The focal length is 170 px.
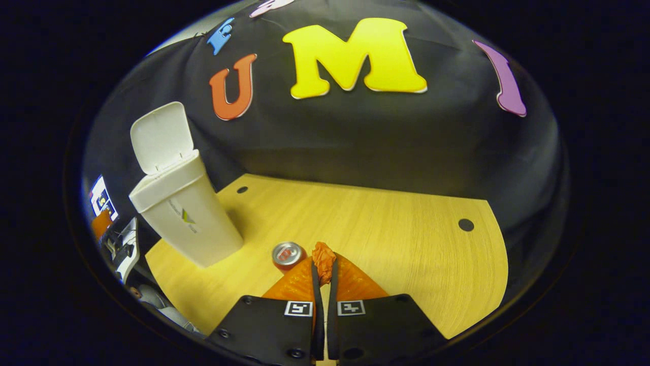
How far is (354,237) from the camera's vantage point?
0.38 meters

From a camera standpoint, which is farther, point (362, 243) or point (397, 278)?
point (362, 243)

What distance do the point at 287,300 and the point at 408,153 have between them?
43.3cm

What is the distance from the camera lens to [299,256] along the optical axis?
23.0cm

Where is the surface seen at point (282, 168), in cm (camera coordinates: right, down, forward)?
(-16.7, -8.7, 60.6)

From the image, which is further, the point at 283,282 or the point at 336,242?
the point at 336,242

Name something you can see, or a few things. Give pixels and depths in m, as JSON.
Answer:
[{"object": "pop can", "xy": [287, 254], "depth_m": 0.235}, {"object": "tabletop", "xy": [406, 239], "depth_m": 0.344}]

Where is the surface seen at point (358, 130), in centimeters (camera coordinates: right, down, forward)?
(8.5, -16.8, 39.0)

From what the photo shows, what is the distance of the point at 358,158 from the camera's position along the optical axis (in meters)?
0.46

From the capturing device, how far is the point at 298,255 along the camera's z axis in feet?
0.76

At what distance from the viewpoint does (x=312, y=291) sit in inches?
3.22

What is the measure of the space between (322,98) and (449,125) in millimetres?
330

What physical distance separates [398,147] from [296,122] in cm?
29.8

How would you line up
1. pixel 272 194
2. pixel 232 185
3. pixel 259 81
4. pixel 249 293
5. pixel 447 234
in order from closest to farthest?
pixel 249 293
pixel 447 234
pixel 259 81
pixel 272 194
pixel 232 185

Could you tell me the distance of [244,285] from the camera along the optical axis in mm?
269

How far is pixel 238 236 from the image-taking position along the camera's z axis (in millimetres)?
364

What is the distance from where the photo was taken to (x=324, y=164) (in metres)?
0.52

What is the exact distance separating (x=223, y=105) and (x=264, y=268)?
662 millimetres
